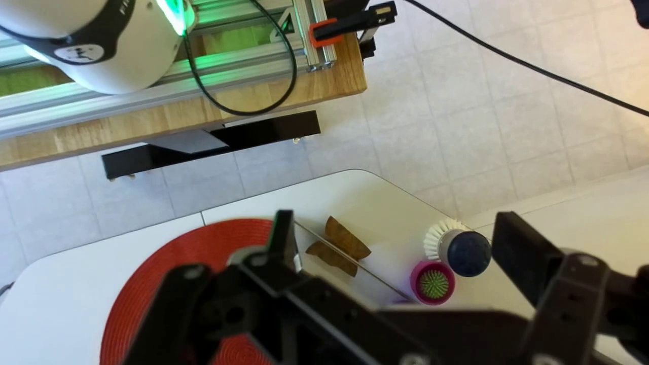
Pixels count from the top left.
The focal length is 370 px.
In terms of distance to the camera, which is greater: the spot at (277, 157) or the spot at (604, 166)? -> the spot at (604, 166)
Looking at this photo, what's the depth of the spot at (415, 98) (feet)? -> 4.4 ft
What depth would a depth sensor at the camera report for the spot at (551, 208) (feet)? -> 4.2 ft
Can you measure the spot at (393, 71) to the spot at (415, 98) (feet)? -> 0.4 ft
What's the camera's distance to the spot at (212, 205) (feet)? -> 4.1 ft
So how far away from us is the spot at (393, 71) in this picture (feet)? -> 4.4 ft
